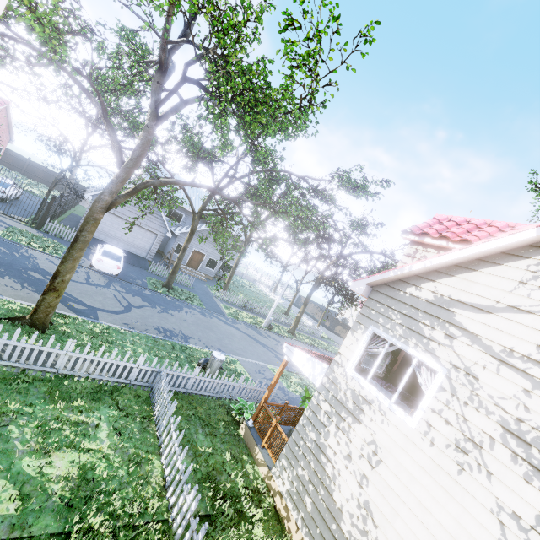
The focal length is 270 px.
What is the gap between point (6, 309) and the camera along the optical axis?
372 inches

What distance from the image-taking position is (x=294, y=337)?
28.1 meters

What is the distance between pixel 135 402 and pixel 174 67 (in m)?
12.4

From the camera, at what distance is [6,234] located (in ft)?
50.1

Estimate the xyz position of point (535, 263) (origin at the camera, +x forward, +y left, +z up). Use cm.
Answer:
(507, -498, 12)

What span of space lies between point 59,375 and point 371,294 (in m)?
9.22

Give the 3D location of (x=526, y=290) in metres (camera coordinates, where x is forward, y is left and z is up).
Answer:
(5.02, -4.76, -0.38)

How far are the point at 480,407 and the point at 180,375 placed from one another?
8.43 meters

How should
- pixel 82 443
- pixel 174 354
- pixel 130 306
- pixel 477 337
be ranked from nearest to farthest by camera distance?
pixel 477 337, pixel 82 443, pixel 174 354, pixel 130 306

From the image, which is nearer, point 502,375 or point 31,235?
point 502,375

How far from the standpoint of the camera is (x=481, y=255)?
18.8 ft

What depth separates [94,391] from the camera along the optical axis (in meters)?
7.85

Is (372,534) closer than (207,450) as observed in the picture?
Yes

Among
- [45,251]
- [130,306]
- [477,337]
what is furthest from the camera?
[45,251]

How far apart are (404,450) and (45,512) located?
6720 mm

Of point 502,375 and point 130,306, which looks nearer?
point 502,375

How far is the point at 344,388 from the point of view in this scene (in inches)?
276

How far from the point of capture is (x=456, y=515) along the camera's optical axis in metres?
4.57

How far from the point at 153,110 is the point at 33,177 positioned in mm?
37633

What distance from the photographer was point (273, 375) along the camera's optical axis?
52.3 ft

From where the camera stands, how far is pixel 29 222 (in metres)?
19.2

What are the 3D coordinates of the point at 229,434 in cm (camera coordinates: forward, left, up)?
(894, 133, -546)

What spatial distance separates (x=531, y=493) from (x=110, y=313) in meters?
14.8
